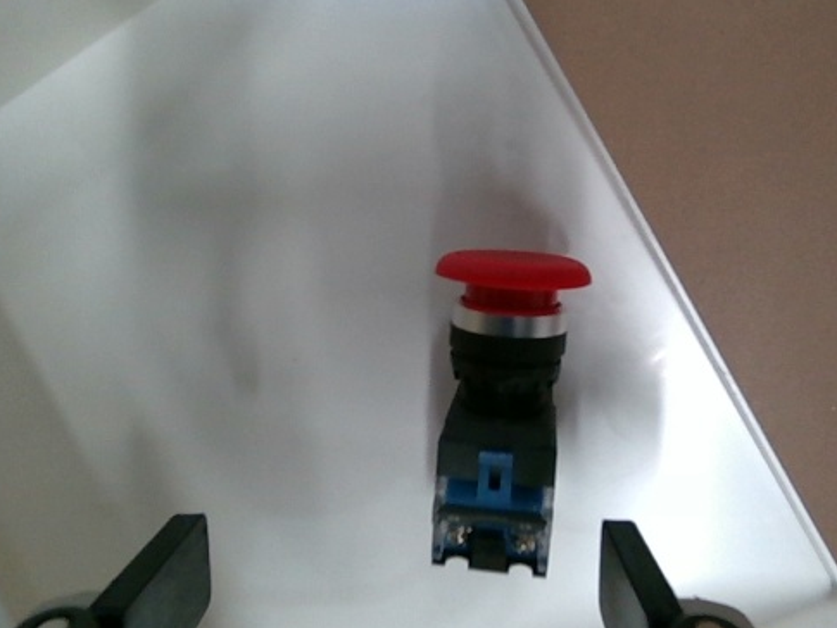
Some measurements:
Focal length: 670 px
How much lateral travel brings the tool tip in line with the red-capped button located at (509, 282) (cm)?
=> Roughly 2.3 cm to the right for the red-capped button located at (509, 282).
